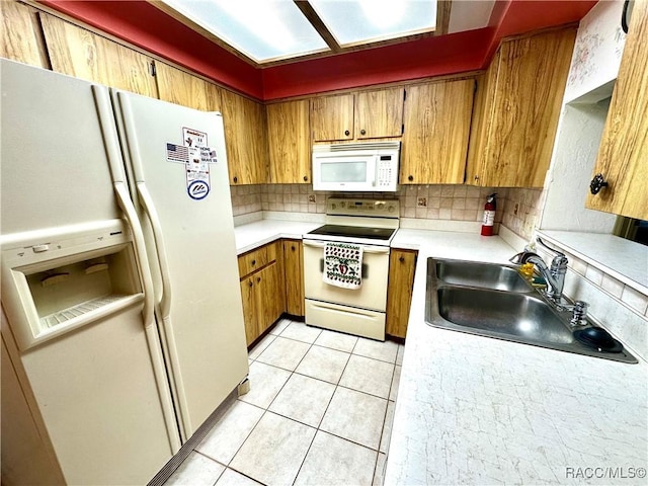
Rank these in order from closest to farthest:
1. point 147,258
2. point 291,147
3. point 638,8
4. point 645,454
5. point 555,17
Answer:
point 645,454 < point 638,8 < point 147,258 < point 555,17 < point 291,147

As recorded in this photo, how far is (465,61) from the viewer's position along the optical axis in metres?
1.75

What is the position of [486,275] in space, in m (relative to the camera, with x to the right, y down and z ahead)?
(0.91, 0.18, 1.43)

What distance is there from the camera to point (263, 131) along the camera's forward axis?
7.89 feet

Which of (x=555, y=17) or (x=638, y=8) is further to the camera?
(x=555, y=17)

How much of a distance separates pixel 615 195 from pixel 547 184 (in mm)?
918

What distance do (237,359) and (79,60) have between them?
1686 mm

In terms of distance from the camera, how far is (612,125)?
672mm

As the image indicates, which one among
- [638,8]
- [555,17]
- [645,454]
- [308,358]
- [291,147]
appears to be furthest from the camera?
[291,147]

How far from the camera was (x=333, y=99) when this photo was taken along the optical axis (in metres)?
2.13

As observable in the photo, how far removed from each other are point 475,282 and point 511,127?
0.91 m

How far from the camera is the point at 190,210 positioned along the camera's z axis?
1.14m

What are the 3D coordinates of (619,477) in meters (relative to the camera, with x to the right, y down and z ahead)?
(0.51, 0.41, 0.44)

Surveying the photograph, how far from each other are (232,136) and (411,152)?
56.6 inches

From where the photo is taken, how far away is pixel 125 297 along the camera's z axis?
36.6 inches

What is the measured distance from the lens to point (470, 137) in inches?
73.6

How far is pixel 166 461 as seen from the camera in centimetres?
112

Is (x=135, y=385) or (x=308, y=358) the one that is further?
(x=308, y=358)

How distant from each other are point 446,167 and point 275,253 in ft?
5.08

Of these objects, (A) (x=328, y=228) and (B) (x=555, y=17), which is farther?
(A) (x=328, y=228)

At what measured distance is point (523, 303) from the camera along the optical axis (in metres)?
1.09

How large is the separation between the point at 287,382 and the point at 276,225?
1.44 m

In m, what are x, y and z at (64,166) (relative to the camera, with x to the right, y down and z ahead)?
(-0.76, -0.22, 0.75)
